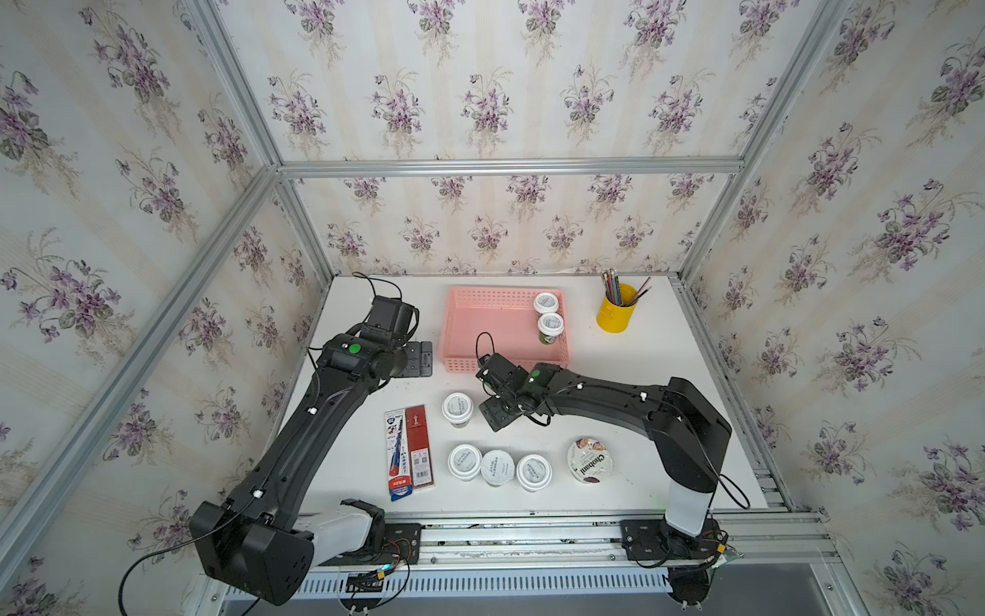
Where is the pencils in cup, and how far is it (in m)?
(612, 284), 1.010 m
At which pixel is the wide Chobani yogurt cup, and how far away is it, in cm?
(590, 460), 80.8 cm
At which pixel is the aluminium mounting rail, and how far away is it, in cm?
(528, 545), 76.0 cm
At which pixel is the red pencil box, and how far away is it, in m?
(420, 459), 0.843 m
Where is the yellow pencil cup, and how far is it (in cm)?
(610, 318), 103.2 cm
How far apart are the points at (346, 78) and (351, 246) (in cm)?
48.0
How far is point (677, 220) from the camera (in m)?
1.122
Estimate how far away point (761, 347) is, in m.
0.943
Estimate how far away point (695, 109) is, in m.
0.889
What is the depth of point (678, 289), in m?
1.231
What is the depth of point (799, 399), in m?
0.842
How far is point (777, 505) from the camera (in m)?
0.819
